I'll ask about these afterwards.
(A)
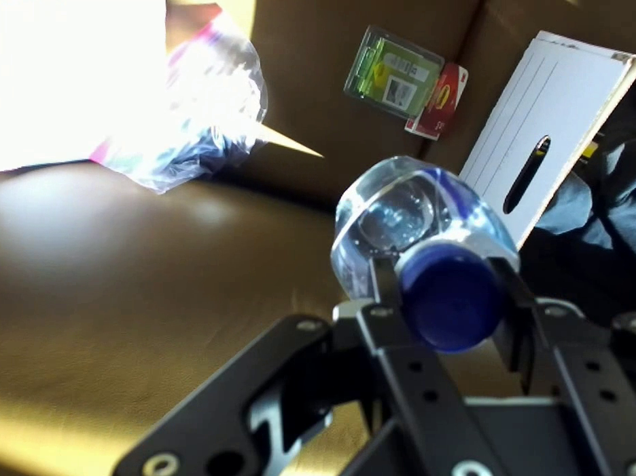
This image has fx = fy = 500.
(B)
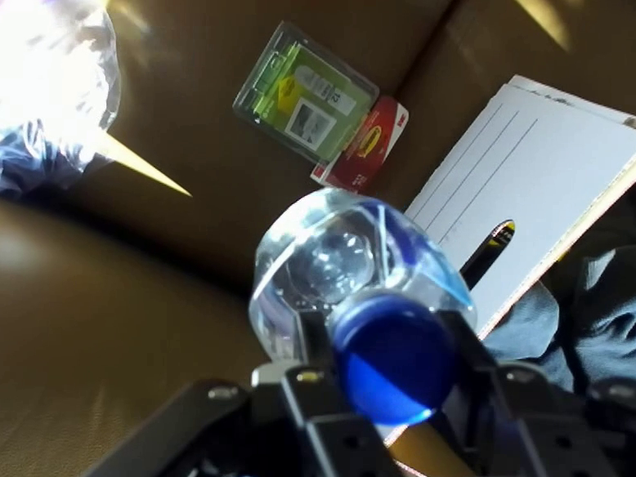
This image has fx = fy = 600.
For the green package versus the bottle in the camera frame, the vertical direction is up.
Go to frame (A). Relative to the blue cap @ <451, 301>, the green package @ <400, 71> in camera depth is farther.
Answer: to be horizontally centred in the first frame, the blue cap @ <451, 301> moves left.
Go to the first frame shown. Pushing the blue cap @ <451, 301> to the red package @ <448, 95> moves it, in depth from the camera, farther
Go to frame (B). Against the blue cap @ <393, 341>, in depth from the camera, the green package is farther.
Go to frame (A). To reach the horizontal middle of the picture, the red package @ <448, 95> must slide left.
